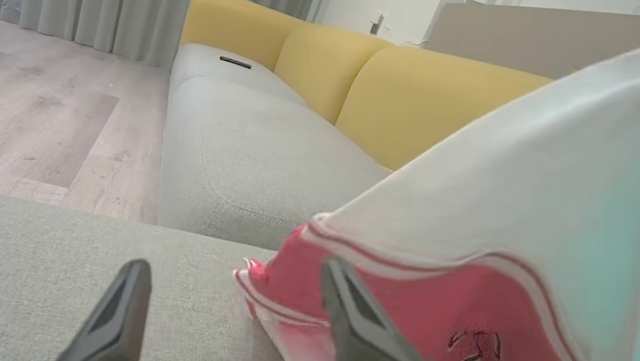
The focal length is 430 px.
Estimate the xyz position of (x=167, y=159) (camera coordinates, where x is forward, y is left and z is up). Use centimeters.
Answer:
(104.2, 37.7, 5.5)

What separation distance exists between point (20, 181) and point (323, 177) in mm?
853

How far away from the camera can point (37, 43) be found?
271.7 cm

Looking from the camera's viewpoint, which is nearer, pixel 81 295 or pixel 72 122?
pixel 81 295

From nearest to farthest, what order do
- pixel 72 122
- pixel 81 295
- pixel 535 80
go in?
pixel 81 295
pixel 535 80
pixel 72 122

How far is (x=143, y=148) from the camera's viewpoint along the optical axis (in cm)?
164.6

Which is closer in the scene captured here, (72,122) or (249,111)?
(249,111)

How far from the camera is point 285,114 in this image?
1.27 m

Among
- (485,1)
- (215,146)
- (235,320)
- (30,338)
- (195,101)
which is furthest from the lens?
(485,1)

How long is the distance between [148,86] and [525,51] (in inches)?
83.28

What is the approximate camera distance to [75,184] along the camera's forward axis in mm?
1165

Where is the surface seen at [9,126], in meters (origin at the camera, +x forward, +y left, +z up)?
(1.351, 1.072, 0.203)

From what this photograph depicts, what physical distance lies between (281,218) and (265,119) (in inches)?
19.91

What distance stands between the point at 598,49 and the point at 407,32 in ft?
3.33

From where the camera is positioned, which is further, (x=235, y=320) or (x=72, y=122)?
(x=72, y=122)

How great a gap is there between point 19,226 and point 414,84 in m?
1.21

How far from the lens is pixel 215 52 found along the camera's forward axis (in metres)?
2.26

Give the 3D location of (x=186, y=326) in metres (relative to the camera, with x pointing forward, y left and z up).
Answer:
(0.283, 0.092, -0.102)

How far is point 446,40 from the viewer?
6.130 feet

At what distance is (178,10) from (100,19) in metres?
0.61

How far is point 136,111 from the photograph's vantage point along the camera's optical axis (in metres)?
2.08

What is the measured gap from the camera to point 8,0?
9.837 feet

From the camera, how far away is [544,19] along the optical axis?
4.732ft
